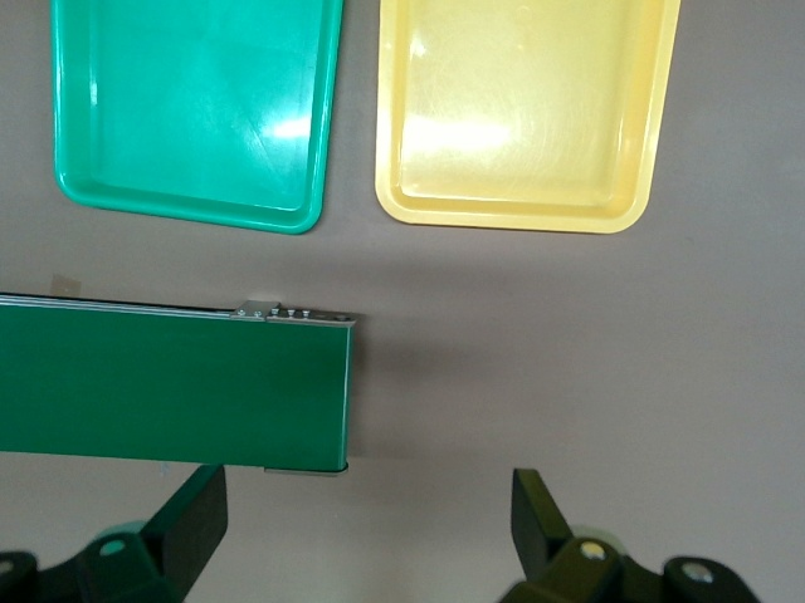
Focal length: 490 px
Q1. Would a move to the left bring the gripper in line with the yellow tray @ <521, 106>?
a. No b. Yes
A1. a. No

Q2. Hey, is the green tray @ <191, 106> within 200 mm of your fingertips right now?
a. Yes b. No
A2. b. No

Q3. how far away is the yellow tray @ <521, 106> from the camera in this shot
a. 255 mm b. 471 mm c. 139 mm
A3. b. 471 mm

Q4. What's the vertical misalignment between the gripper heading and the yellow tray @ <521, 106>, seen in the wrist cam?
a. down: 215 mm b. up: 215 mm
A4. b. up: 215 mm

